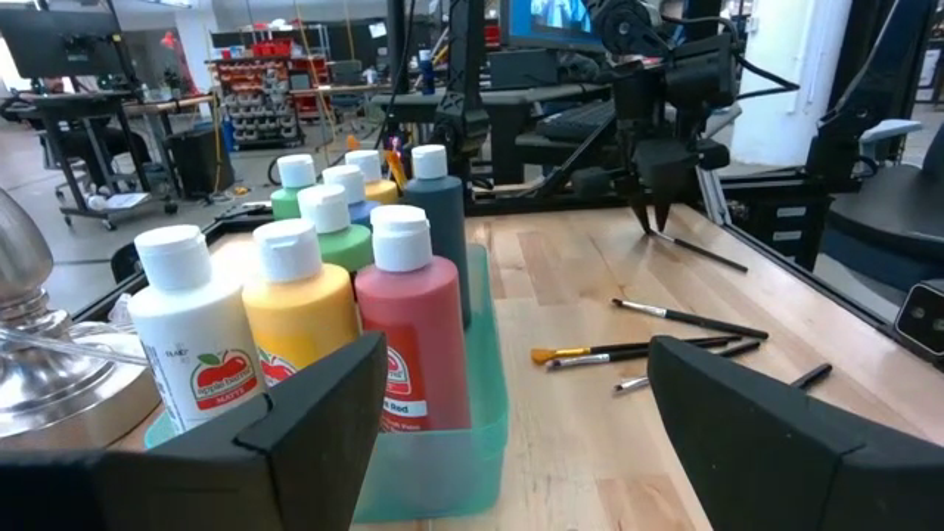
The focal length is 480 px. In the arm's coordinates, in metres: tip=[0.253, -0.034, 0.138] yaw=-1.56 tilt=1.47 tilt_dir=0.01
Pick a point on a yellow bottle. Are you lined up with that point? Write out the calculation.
Yellow bottle: at (300, 295)
Going straight down, the gripper lands: below the picture
Gap right in the picture ≈ -0.097 m
Gap up in the picture ≈ 0.110 m
Picture right, in the arm's axes = (cos(yaw), sin(yaw)) = (cos(-1.56), sin(-1.56)) = (0.011, -1.000)
Picture up, in the arm's axes = (-sin(yaw), cos(yaw)) = (1.000, 0.011)
Move = gap right × picture right + gap up × picture up = -0.097 × (0.011, -1.000) + 0.110 × (1.000, 0.011) = (0.109, 0.098) m
New position = tip + move = (0.253, -0.034) + (0.109, 0.098) = (0.362, 0.064) m
Length of the move = √(0.109² + 0.098²) = 0.147 m
Lined up (within 0.02 m)? 0.147 ≥ 0.02, so no
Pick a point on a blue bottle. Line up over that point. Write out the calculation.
Blue bottle: at (434, 189)
Going straight down, the gripper lands: below the picture
Gap right in the picture ≈ -0.048 m
Gap up in the picture ≈ 0.299 m
Picture right, in the arm's axes = (cos(yaw), sin(yaw)) = (cos(-1.56), sin(-1.56)) = (0.011, -1.000)
Picture up, in the arm's axes = (-sin(yaw), cos(yaw)) = (1.000, 0.011)
Move = gap right × picture right + gap up × picture up = -0.048 × (0.011, -1.000) + 0.299 × (1.000, 0.011) = (0.298, 0.051) m
New position = tip + move = (0.253, -0.034) + (0.298, 0.051) = (0.551, 0.017) m
Length of the move = √(0.298² + 0.051²) = 0.302 m
Lined up before moving (within 0.02 m)? 0.302 ≥ 0.02, so no
